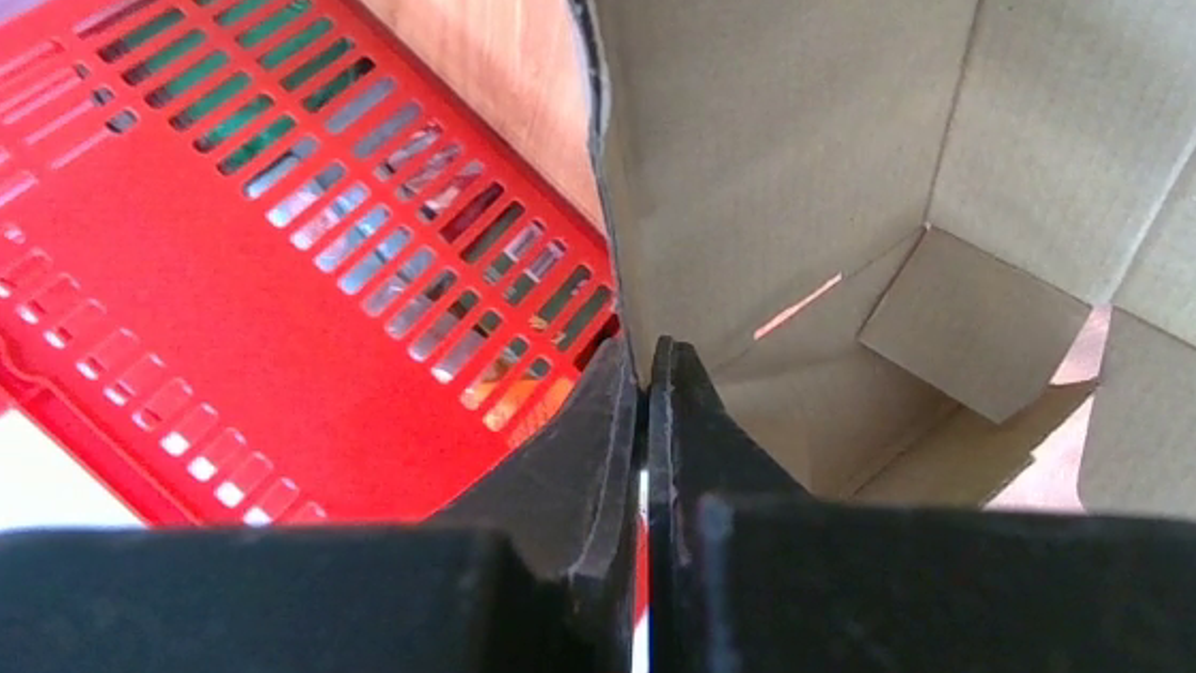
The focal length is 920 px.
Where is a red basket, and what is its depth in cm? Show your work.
Pixel: (184, 223)
Edge pixels: (16, 407), (381, 26)
Size in pixels = √((381 − 16)² + (407 − 26)²) = 528 px
True size ≈ 23.4 cm
Depth = focal length × true size / size in pixels = 920 × 23.4 / 528 = 40.8 cm
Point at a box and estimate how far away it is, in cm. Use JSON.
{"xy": [1071, 26], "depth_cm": 17.2}
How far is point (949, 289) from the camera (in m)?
0.22
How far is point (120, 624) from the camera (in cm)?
3.2
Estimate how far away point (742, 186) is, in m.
0.16
